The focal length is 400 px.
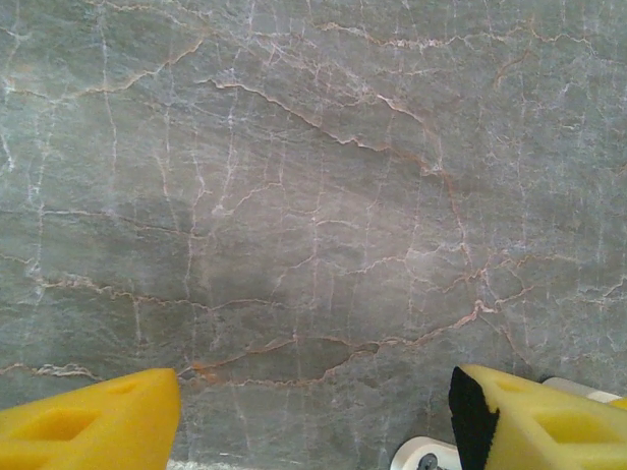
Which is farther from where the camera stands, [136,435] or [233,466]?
[233,466]

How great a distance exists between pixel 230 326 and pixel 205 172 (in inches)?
2.13

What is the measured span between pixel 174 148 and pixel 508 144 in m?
0.150

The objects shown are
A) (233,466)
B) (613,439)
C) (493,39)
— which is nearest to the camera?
(613,439)

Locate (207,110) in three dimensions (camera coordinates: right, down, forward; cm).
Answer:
(-3.6, -4.2, 13.6)

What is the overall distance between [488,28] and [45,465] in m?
0.215

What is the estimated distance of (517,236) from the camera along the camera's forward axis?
19.2cm

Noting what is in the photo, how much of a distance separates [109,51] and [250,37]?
0.154 feet

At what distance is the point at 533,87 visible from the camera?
0.195m

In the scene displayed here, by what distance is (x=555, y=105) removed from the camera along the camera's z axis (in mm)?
201

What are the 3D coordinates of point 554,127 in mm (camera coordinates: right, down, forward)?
(120, -54, 201)

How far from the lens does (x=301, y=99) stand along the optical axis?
14.9cm

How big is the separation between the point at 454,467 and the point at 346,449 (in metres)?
0.058

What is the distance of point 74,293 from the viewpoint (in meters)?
0.122

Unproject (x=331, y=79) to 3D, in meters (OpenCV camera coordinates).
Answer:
(0.007, -0.059, 0.154)

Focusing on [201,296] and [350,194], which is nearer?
[201,296]

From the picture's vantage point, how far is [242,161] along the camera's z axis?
5.55 inches

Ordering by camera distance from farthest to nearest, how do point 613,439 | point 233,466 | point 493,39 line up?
point 493,39 > point 233,466 > point 613,439

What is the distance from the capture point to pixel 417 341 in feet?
0.561

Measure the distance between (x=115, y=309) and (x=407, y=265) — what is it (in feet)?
0.366

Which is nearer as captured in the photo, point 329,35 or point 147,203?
point 147,203

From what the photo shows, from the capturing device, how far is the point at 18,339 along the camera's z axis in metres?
0.116

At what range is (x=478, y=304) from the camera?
0.603 feet
